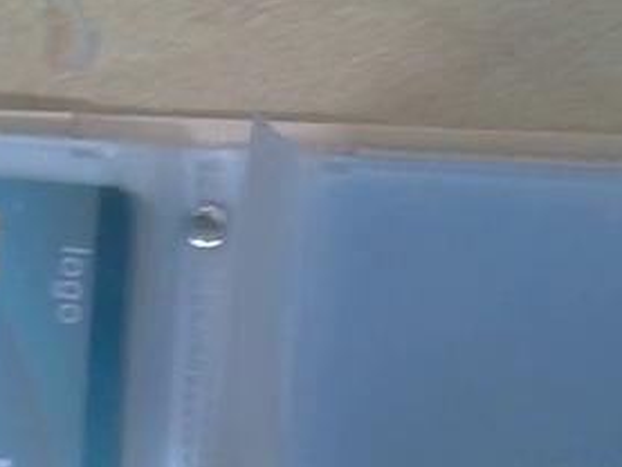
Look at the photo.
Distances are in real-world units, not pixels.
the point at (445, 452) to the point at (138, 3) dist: 3.2 inches
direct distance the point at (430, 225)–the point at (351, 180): 0.5 inches
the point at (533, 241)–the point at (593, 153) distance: 0.5 inches
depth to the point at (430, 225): 5.0 inches
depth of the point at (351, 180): 5.1 inches
